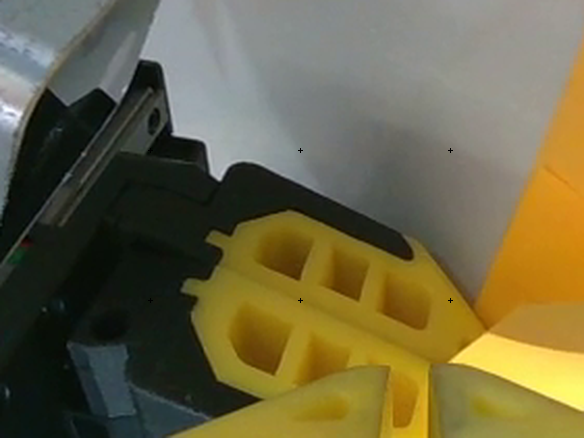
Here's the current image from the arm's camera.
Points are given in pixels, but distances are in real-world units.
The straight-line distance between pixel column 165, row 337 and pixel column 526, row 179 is 0.07m.
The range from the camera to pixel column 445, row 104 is 0.17m.
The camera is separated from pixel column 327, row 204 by 0.16m.
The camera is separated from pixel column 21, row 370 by 0.13m.
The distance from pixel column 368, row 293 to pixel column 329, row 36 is 0.08m.
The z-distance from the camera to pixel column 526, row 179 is 0.15m.
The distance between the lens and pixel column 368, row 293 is 0.15m.
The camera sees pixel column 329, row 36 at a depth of 0.20m.
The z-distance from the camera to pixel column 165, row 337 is 0.14m.
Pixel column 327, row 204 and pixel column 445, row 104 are 0.03m apart.
